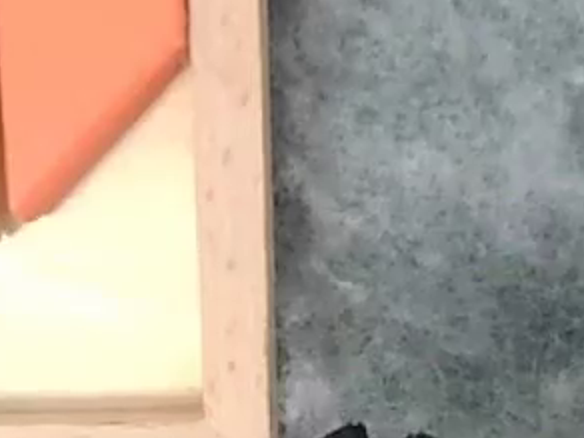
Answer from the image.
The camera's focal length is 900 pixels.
the spot at pixel (569, 153) distance to camera: 13.5 cm
the spot at pixel (365, 379) depth estimate: 13.9 cm
depth at the spot at pixel (333, 217): 14.0 cm
camera range to the spot at pixel (419, 321): 13.8 cm
the spot at pixel (569, 153) → the spot at pixel (183, 19) length: 5.9 cm
the spot at pixel (93, 219) distance from lens: 14.2 cm
